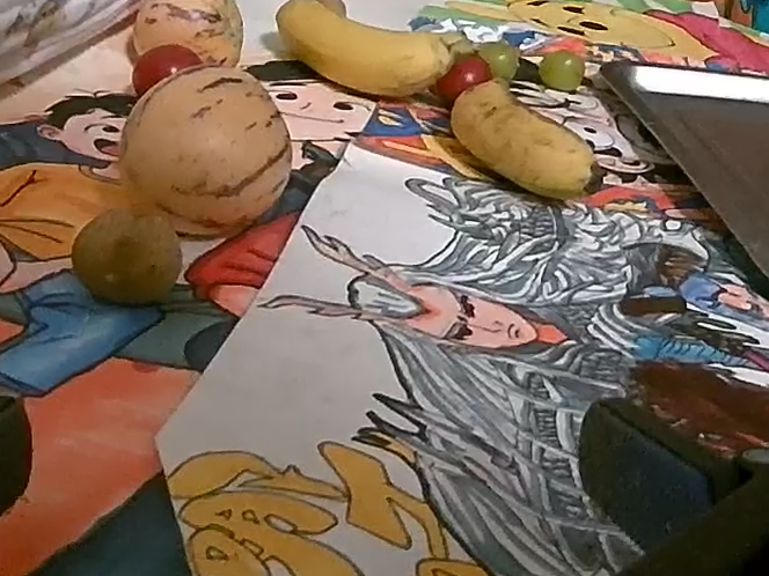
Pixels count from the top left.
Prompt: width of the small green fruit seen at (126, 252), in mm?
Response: 29 mm.

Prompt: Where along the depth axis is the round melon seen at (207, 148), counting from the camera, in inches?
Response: 9.6 in.

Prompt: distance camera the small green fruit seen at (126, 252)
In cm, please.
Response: 21.8 cm.

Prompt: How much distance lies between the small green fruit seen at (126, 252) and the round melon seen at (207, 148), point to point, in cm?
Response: 4.3 cm.

